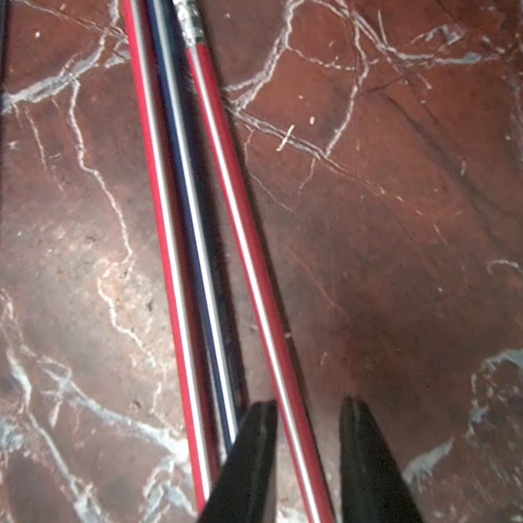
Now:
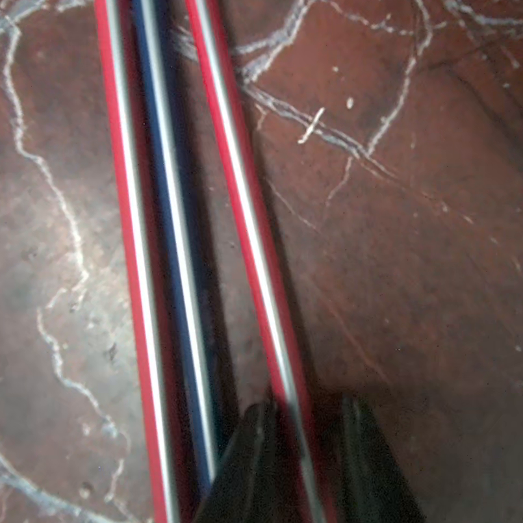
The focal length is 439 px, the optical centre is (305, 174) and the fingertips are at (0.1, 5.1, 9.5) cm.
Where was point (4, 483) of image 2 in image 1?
[77, 404]
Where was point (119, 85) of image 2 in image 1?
[151, 117]
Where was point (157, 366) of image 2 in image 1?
[183, 315]
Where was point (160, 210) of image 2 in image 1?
[181, 203]
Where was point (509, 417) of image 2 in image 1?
[436, 340]
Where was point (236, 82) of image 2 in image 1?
[229, 110]
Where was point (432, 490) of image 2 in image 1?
[384, 395]
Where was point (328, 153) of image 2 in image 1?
[298, 156]
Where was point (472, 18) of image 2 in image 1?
[396, 55]
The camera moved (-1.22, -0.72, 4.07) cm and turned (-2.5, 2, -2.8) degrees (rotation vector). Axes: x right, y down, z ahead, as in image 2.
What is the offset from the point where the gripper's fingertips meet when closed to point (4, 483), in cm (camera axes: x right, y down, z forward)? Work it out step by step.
Match in image 1: (77, 404)
Lens distortion: small
Corrected for the turn = (77, 404) rotated by (2.5, -2, 2.8) degrees = (52, 373)
Disparity in y = 373 - 483 = -110 px
Pixels from centre = 373 - 174 = 199 px
Depth = (focal length × move down - pixels from centre × move ahead) / disparity = (439 × (-0.72) - 199 × 4.07) / (-110) = (-316.08 - 809.93) / (-110) = -1126.01 / (-110) = 10.2 cm
Right of the camera ≈ -7.0 cm
Down from the camera ≈ 6.7 cm
From the fingertips = (right, down, depth) - fingertips = (-7.0, 6.7, 10.2) - (0.1, 5.1, 9.5) = (-7.1, 1.6, 0.7) cm
Between the fingers? no
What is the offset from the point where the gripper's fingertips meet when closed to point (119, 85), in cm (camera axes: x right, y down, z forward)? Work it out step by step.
Match in image 1: (151, 117)
Lens distortion: small
Corrected for the turn = (151, 117) rotated by (2.5, -2, 2.8) degrees = (136, 89)
Disparity in x = 136 - 119 = 17 px
Pixels from centre = 136 - 305 = -169 px
Depth = (focal length × move right - pixels from centre × move ahead) / disparity = (439 × (-1.22) - (-169) × 4.07) / 17 = (-535.58 - (-687.83)) / 17 = 152.25 / 17 = 9.0 cm
Right of the camera = (x - centre x) × depth / focal length = (119 - 305) × 9.0 / 439 = -3.8 cm
Down from the camera = (y - centre y) × depth / focal length = (85 - 174) × 9.0 / 439 = -1.8 cm
From the fingertips = (right, down, depth) - fingertips = (-3.8, -1.8, 9.0) - (0.1, 5.1, 9.5) = (-3.9, -6.9, -0.5) cm
Between the fingers? no
